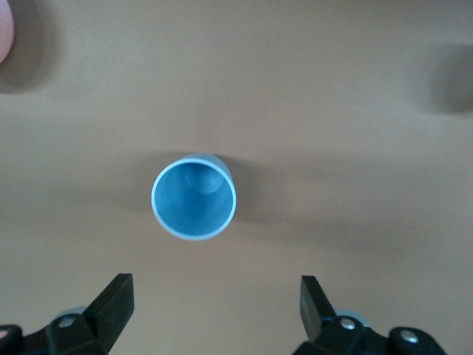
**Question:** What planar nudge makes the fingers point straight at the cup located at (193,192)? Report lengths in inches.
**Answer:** 1.7 inches left; 0.7 inches up.

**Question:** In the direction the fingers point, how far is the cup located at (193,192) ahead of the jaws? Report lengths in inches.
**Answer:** 8.0 inches.

